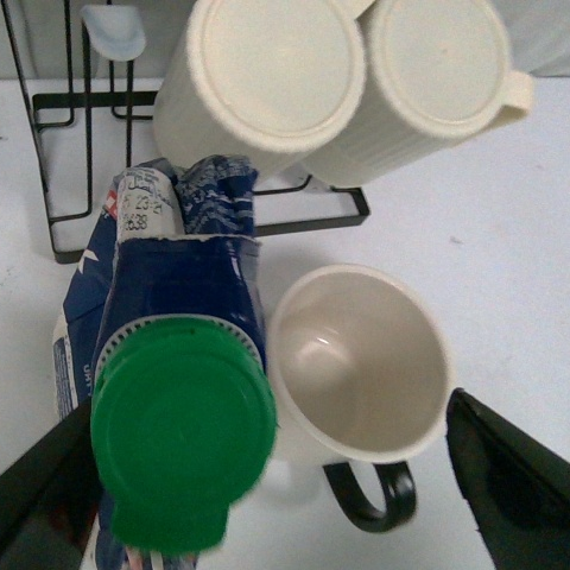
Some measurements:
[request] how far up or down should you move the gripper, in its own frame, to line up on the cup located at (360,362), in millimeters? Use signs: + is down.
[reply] 118
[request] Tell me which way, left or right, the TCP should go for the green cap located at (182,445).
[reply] left
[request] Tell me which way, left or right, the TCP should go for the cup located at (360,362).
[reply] right
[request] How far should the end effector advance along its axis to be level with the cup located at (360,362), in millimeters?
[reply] 158
